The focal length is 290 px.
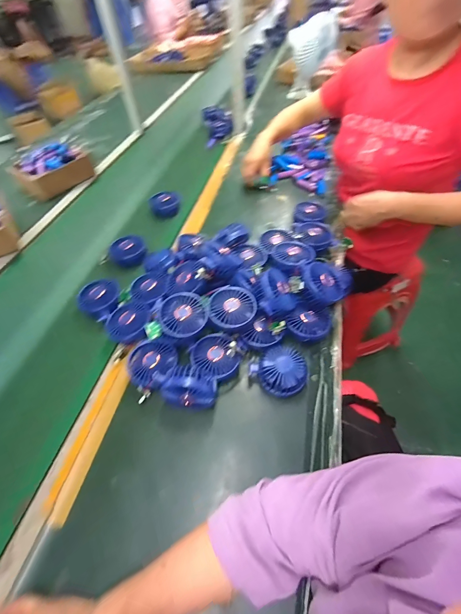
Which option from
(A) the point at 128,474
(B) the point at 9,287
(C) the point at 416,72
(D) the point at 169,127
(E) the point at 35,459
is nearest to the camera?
(A) the point at 128,474

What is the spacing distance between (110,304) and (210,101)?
1.306 m

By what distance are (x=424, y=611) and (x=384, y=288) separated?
0.947 metres

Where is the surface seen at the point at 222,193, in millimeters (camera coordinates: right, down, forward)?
(-26, -358, 915)

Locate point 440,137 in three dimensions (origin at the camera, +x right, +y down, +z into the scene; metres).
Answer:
(0.437, -0.354, 0.605)

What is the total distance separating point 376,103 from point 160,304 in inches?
28.76

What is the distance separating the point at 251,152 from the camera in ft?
2.863

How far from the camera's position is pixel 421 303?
4.697ft

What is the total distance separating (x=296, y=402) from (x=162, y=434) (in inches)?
9.38

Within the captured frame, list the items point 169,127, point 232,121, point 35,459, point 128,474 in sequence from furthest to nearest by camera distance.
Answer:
point 169,127
point 232,121
point 35,459
point 128,474

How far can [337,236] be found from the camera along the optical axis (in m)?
0.783

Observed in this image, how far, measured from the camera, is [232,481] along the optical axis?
0.470 meters

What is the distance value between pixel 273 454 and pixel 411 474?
11.77 inches

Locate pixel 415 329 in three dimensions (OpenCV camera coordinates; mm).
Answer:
(908, 111, 1424)

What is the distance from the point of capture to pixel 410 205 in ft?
2.146

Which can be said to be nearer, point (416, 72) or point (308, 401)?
point (308, 401)

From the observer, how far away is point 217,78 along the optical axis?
1592 mm

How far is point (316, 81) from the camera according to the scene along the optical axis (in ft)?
4.753

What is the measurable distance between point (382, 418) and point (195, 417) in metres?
0.493

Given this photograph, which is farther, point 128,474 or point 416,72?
point 416,72

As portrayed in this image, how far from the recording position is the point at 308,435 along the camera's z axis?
18.84 inches

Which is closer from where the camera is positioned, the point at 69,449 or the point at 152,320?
the point at 69,449

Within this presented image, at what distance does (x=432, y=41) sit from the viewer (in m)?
0.566
